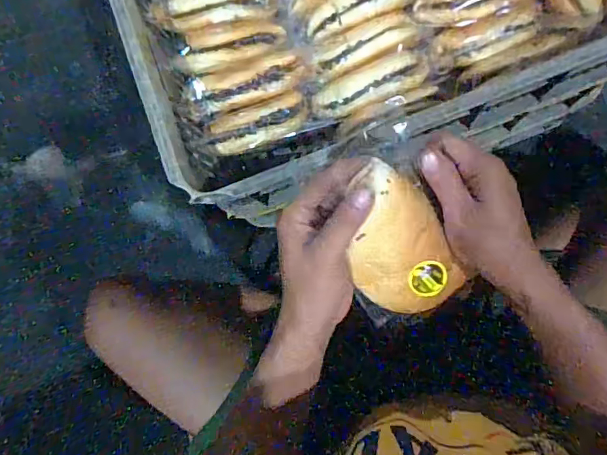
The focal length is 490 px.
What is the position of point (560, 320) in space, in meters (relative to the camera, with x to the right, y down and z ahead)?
(0.199, 0.072, 0.378)

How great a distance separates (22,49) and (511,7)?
1020 millimetres

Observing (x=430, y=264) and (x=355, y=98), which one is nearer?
(x=430, y=264)

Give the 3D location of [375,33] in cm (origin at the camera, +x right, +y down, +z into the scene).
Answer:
(8.9, -23.9, 60.1)

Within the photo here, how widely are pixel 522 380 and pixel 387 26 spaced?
0.431 m

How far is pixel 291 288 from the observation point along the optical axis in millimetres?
376

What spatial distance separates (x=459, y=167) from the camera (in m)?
0.365

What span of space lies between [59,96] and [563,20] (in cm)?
103.6

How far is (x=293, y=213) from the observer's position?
0.378 m

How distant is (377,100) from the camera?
0.573 meters

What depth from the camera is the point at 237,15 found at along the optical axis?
0.617 m

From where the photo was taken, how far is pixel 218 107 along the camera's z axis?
61.4 cm

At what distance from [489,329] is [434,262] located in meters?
0.080

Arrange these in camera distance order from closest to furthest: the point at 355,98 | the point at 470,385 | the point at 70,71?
1. the point at 470,385
2. the point at 355,98
3. the point at 70,71

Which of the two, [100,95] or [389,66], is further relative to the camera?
[100,95]

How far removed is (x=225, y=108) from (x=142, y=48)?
0.379 ft

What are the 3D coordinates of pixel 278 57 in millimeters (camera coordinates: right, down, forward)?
(-32, -216, 619)

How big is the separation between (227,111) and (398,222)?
0.341m

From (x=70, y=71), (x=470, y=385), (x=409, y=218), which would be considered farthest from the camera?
(x=70, y=71)

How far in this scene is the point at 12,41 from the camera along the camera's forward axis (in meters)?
1.073

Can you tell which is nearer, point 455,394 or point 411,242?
point 411,242

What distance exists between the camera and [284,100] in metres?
0.621

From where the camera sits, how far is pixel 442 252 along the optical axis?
1.254 feet
